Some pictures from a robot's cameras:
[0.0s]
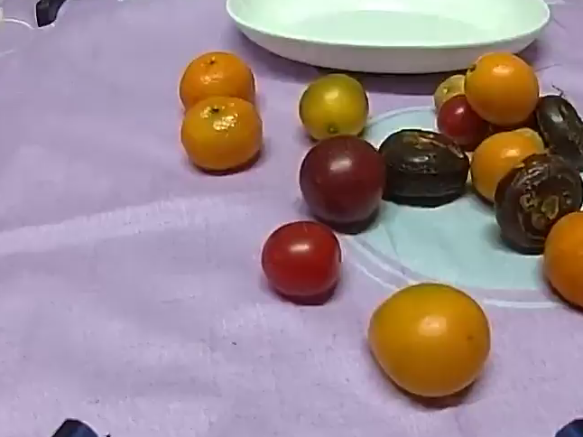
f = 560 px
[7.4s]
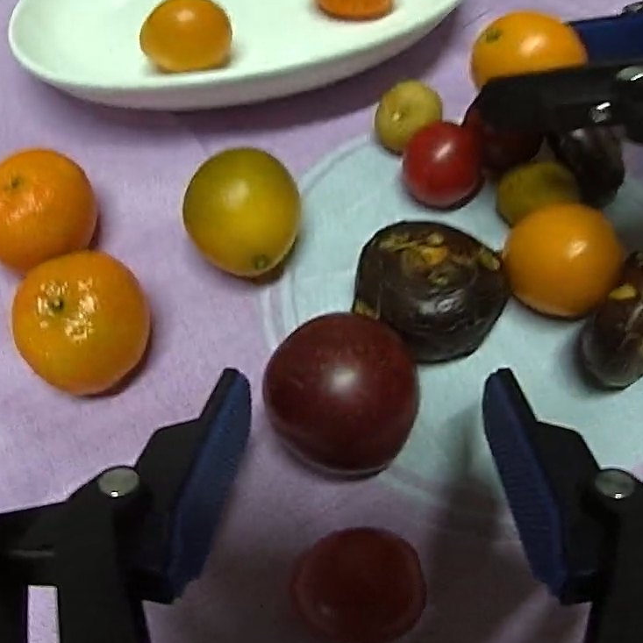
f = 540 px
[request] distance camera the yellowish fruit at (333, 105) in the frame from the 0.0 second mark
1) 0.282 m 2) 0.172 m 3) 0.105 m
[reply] 1
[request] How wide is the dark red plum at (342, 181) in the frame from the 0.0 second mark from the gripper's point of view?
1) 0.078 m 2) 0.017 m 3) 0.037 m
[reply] 3
